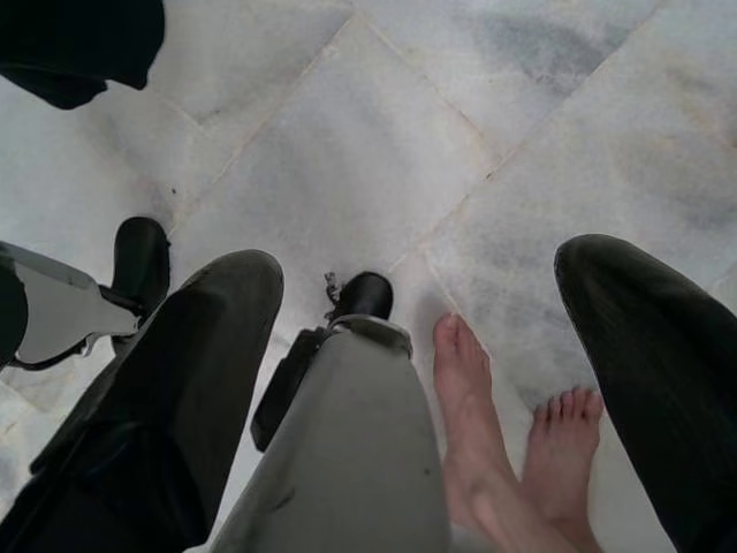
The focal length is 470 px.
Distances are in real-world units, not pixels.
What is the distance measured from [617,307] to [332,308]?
0.55 meters

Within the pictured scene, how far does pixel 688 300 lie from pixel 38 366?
0.41 meters

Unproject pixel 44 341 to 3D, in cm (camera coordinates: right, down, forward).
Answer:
(-24.5, 5.6, 34.8)

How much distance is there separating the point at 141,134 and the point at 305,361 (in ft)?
1.57

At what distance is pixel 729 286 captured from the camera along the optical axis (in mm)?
627

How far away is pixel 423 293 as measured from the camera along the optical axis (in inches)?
24.46

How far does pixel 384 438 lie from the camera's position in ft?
0.53

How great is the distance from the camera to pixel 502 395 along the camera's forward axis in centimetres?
63.2

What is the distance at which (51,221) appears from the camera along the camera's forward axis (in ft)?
2.04

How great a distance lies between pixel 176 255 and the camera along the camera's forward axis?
0.62 metres

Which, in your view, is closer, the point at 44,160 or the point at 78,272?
the point at 78,272

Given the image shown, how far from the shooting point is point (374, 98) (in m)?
0.59

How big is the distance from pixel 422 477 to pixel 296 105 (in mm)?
539

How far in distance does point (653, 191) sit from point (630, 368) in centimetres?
63.7

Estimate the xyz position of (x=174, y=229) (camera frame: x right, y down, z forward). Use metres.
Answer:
(-0.259, -0.051, 0.619)

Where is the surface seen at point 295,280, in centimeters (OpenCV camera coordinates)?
(-9.8, 1.6, 62.2)

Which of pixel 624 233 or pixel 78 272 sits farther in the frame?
pixel 624 233

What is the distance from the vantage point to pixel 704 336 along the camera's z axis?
0.06 metres

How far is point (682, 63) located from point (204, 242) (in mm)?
659

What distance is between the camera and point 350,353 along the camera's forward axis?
241mm
